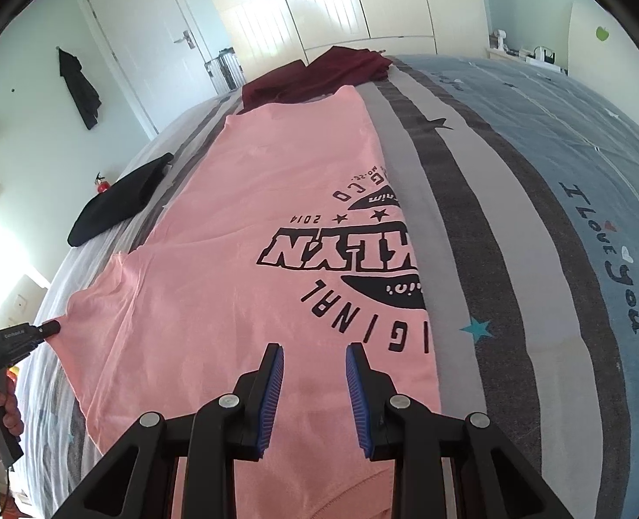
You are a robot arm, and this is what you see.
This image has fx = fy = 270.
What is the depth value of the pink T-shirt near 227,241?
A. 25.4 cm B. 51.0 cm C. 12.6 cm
A.
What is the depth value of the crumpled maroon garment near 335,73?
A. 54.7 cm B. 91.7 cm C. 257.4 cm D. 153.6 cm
A.
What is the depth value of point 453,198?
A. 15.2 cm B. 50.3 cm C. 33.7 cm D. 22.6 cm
D.
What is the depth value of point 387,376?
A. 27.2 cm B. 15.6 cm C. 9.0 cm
C.
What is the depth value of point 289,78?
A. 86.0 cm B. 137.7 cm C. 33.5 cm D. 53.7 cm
D.
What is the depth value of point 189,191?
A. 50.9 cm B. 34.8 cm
B.
